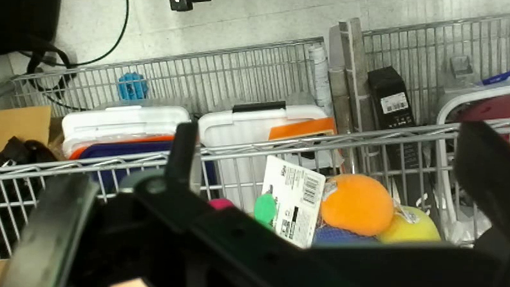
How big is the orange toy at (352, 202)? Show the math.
Physical size ≈ 7.7 cm
Endpoints: (325, 197), (393, 212)
Apparent size = √((393 − 325)² + (212 − 197)²) = 70 px
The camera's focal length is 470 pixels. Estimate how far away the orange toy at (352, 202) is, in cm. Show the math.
Depth = focal length × physical size ÷ apparent size = 470 × 7.7 ÷ 70 = 51.7 cm
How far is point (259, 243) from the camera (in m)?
0.088
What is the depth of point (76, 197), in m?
0.107
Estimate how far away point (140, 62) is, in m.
1.282
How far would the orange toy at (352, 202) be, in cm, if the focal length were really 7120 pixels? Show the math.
Depth = focal length × physical size ÷ apparent size = 7120 × 7.7 ÷ 70 = 783.2 cm
